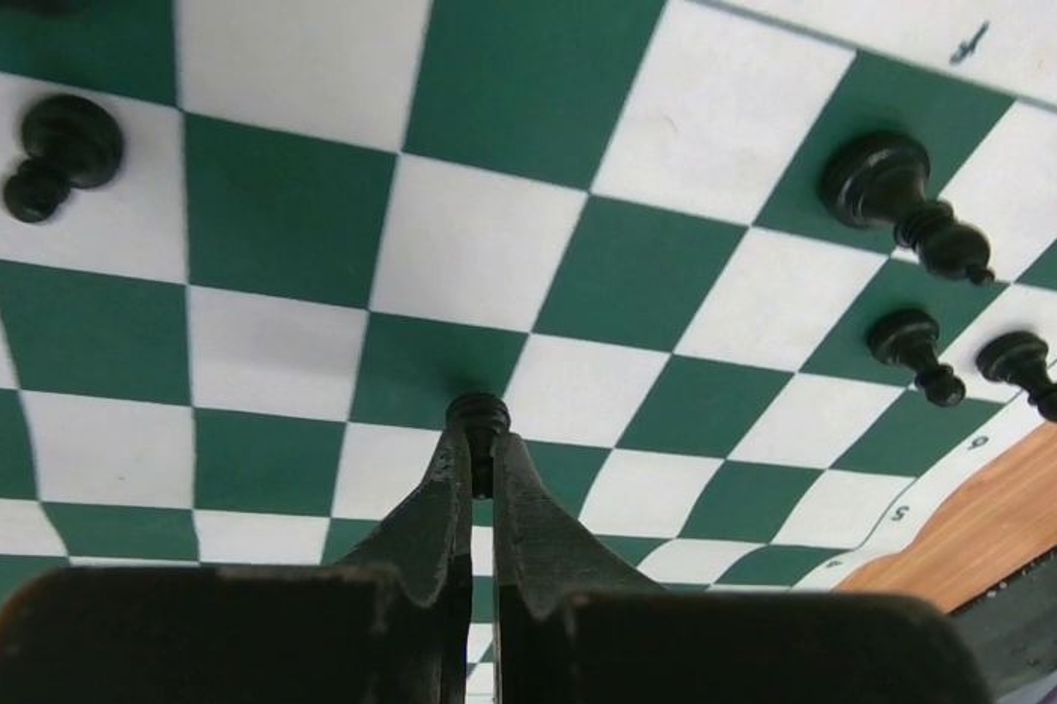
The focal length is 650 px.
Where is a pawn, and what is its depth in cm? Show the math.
Location: (902, 337)
Opposite edges: (880, 319), (964, 387)
Size in the image = √((964 − 880)² + (387 − 319)²) = 108 px
Actual size ≈ 2.4 cm
Depth = focal length × actual size / size in the image = 650 × 2.4 / 108 = 14.4 cm
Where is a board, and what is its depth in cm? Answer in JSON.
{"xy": [454, 196], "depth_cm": 12.5}
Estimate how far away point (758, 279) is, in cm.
14.7
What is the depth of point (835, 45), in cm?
11.2
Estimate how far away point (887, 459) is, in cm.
20.3
